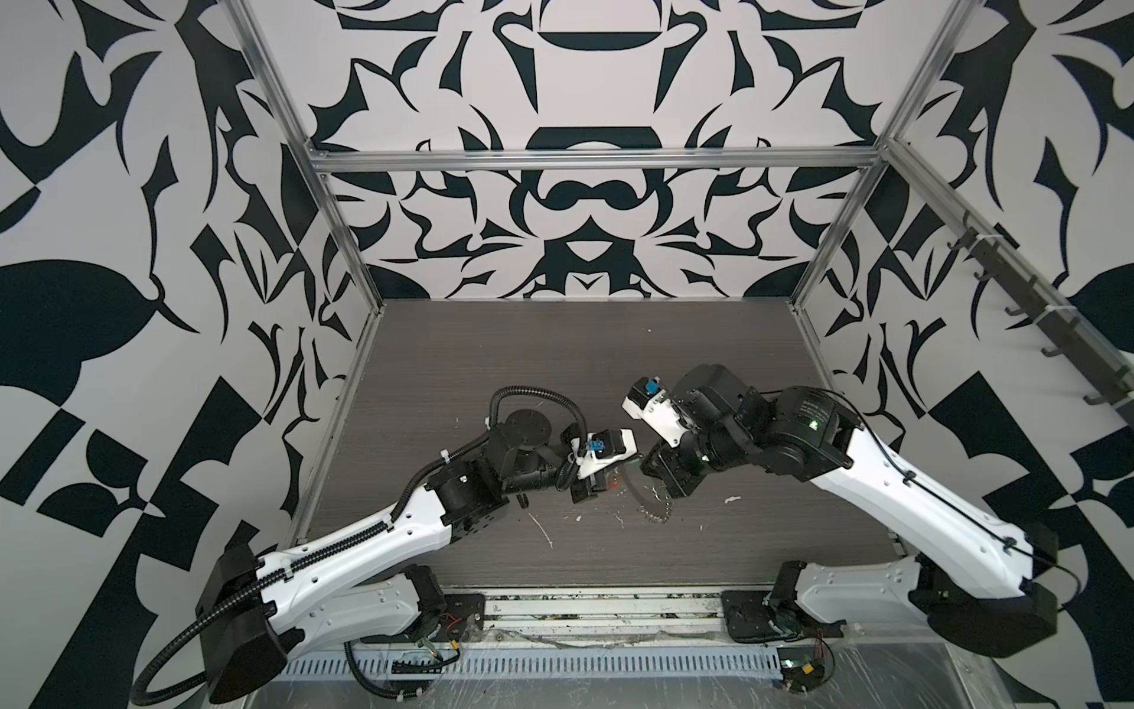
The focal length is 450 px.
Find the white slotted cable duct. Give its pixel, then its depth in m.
(667, 661), 0.721 m
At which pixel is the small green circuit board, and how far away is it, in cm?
(795, 664), 72.9 cm
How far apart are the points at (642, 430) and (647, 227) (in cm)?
67.8
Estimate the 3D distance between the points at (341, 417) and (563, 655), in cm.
70.1
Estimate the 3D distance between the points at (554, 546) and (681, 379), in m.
0.489
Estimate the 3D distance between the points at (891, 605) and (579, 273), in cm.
91.7
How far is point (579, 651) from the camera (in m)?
0.727
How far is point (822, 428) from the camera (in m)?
0.424
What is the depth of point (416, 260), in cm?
116.6
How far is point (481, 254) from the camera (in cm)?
115.7
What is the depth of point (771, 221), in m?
1.090
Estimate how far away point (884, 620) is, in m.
0.541
